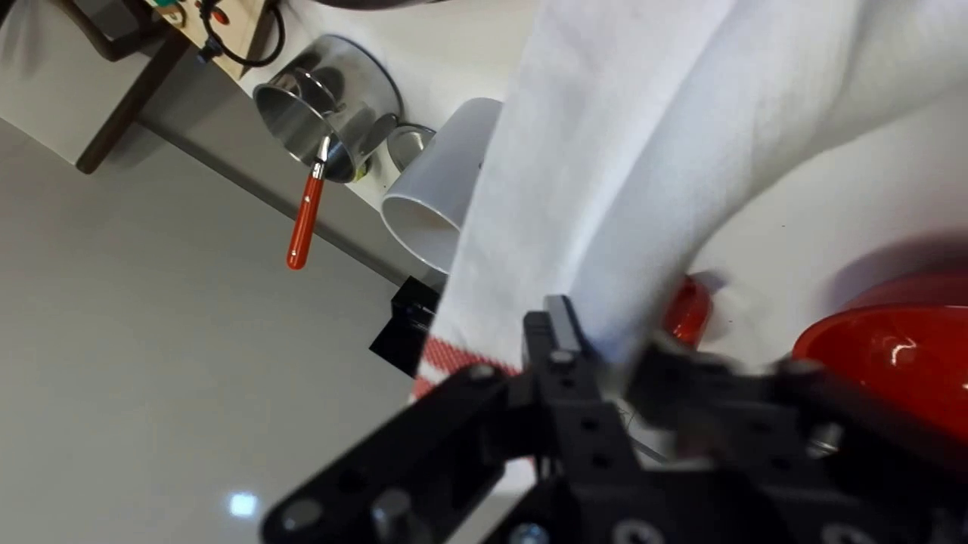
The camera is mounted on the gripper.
- Can the hand, opened 0.046m, get around the steel pot at [330, 97]?
[A] No
[B] Yes
- [A]
- how far away is the steel pot at [330, 97] from the camera in this shot
[A] 0.701m
[B] 0.404m
- [B]
